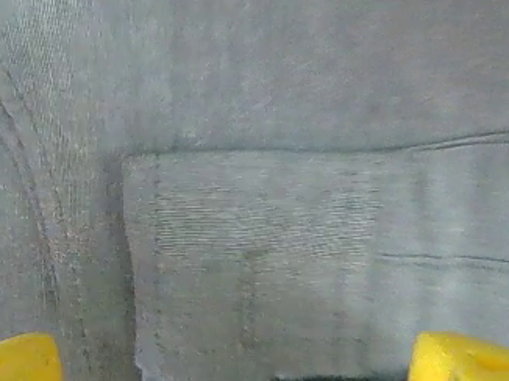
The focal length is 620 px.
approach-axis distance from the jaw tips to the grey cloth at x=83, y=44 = 56 mm
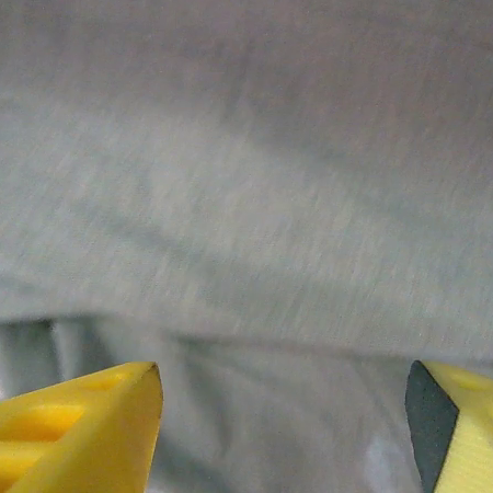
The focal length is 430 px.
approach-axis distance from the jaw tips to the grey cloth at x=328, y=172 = 116 mm
